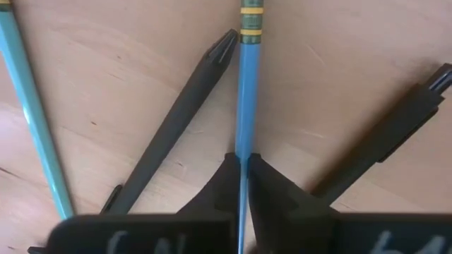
Prompt: What sideways direction in this view does the black pen at (174, 124) need to be moved for it to be in line with the gripper?
Response: Right

Prompt: The teal pencil at (248, 84) is where the black pen at (174, 124) has to end up. Which way does it move, left or right?
Response: Right

Prompt: To get the teal pencil at (248, 84) to the black pen at (174, 124), which way does it have to go in the frame: down or up?
Response: Down

